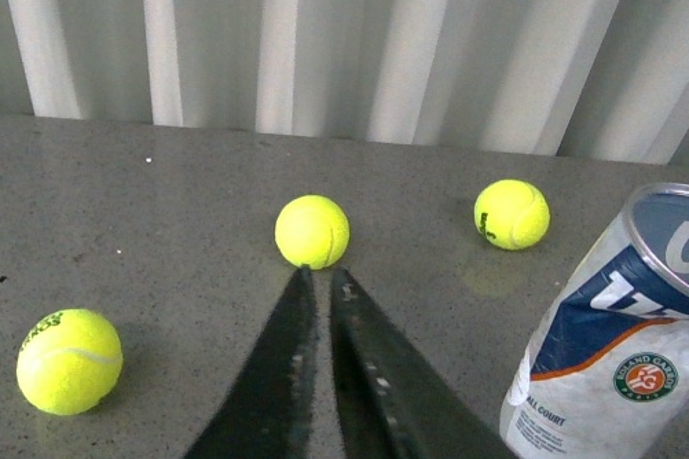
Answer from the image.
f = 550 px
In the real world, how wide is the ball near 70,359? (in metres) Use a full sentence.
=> The real-world width of the ball near 70,359 is close to 0.066 m.
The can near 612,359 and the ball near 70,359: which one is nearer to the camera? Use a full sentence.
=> Between the can near 612,359 and the ball near 70,359, the one more in the foreground is the can.
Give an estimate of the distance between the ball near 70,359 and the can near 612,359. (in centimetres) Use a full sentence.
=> distance from the ball near 70,359 to the can near 612,359 is roughly 31.2 cm
